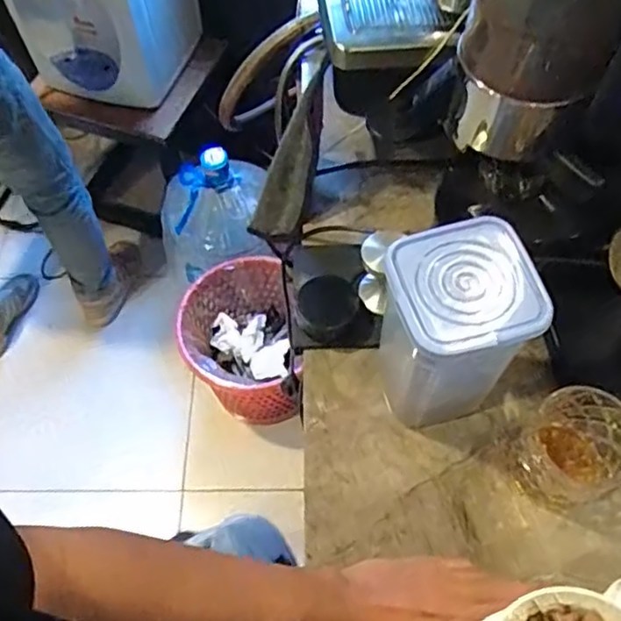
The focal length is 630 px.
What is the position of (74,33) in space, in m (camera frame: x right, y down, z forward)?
(-0.500, -0.586, 1.332)

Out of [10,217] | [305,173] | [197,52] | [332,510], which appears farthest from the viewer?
[10,217]

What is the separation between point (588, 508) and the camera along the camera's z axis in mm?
569

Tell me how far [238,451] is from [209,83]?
0.920 m

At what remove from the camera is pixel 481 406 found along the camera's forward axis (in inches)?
24.24

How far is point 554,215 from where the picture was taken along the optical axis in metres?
0.590

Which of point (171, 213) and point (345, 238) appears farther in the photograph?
point (171, 213)

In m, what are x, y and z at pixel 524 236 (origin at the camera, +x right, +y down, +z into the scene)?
(0.209, -0.072, 0.613)

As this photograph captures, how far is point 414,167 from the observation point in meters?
0.759

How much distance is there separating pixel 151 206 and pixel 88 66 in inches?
22.06

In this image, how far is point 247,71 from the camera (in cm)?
94.5

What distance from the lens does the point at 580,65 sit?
1.586 feet

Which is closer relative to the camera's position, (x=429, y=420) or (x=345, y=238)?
(x=429, y=420)

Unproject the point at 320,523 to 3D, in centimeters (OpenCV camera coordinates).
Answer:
(0.9, 18.8, 55.5)

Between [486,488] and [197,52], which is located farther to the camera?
[197,52]

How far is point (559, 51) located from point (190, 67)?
1.219 m

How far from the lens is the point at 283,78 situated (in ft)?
2.893

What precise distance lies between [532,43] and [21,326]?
1597 mm

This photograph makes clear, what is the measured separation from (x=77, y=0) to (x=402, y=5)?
86.8 centimetres

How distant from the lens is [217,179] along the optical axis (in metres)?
1.380

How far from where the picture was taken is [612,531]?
1.827 ft

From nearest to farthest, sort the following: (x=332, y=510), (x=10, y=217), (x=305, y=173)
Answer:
(x=332, y=510), (x=305, y=173), (x=10, y=217)

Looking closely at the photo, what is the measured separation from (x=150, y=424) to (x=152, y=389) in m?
0.093
